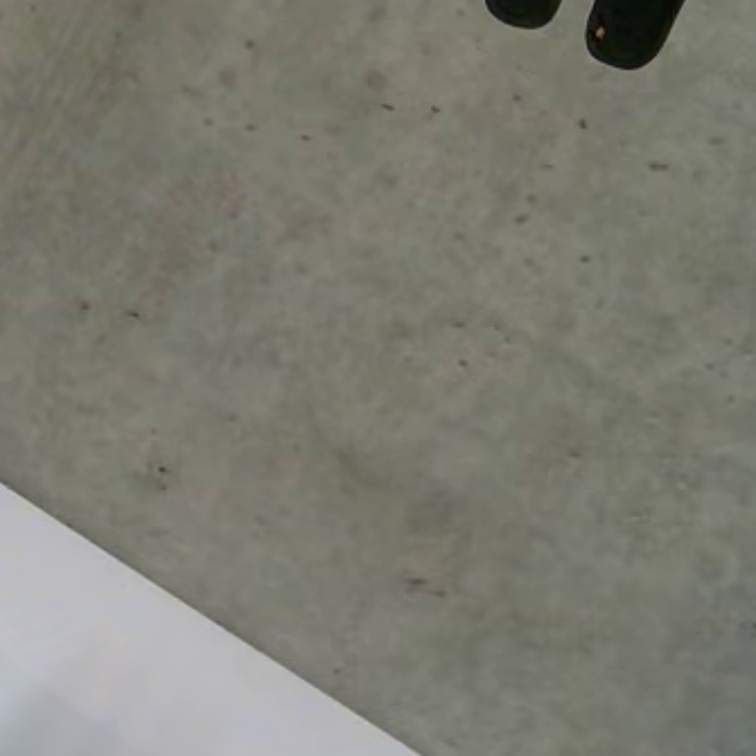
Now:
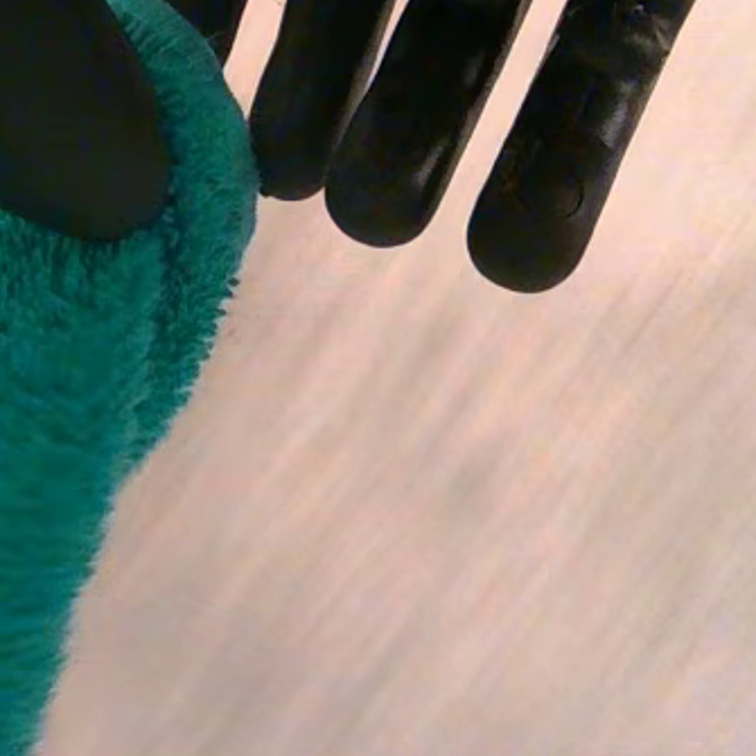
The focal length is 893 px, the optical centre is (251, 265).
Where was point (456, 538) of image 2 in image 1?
[363, 124]
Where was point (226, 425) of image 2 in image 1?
[171, 26]
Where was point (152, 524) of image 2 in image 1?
[104, 110]
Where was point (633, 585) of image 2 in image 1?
[495, 162]
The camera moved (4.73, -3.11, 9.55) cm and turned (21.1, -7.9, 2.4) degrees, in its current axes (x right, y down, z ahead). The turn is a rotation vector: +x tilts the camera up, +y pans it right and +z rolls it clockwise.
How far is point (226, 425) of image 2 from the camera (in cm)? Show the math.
Same point in image 1: (171, 26)
Lens distortion: small
Without the rotation = (171, 26) rotated by (-21.1, 7.9, -2.4) degrees = (293, 362)
Disparity in x = 293 - 226 = 67 px
Pixels from centre = 293 - 251 = 42 px
Depth = (focal length · move right - pixels from centre · move ahead) / disparity = (893 · 4.73 - 42 · 9.55) / 67 = (4223.89 - 401.1) / 67 = 3822.79 / 67 = 57.1 cm
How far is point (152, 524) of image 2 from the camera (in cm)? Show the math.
Same point in image 1: (104, 110)
Lens distortion: small
Without the rotation = (104, 110) rotated by (-21.1, 7.9, -2.4) degrees = (230, 447)
Disparity in x = 230 - 152 = 78 px
Pixels from centre = 230 - 251 = -21 px
Depth = (focal length · move right - pixels from centre · move ahead) / disparity = (893 · 4.73 - (-21) · 9.55) / 78 = (4223.89 - (-200.55)) / 78 = 4424.44 / 78 = 56.7 cm
